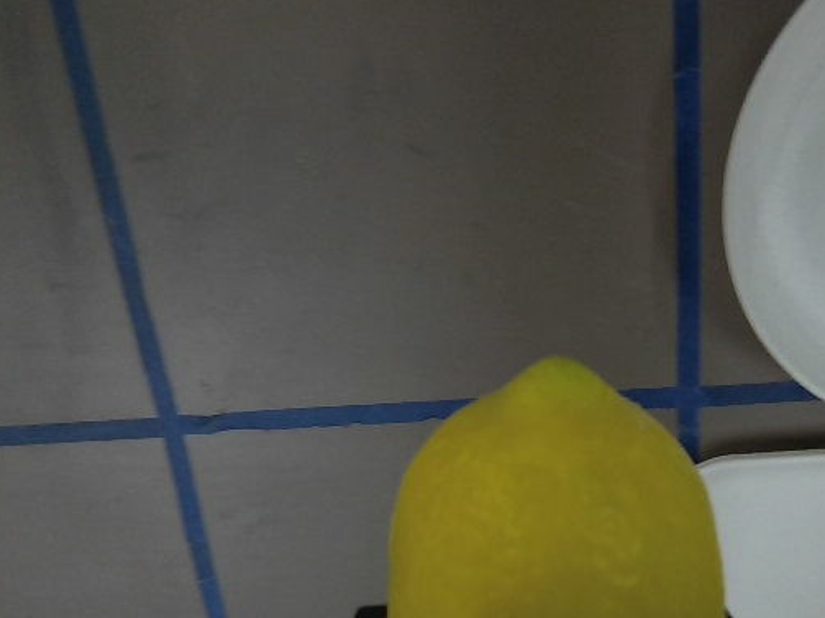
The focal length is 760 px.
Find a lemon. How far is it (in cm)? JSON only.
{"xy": [556, 615], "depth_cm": 12.5}
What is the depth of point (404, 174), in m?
0.31
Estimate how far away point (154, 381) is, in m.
0.35
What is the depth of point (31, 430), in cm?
35.8
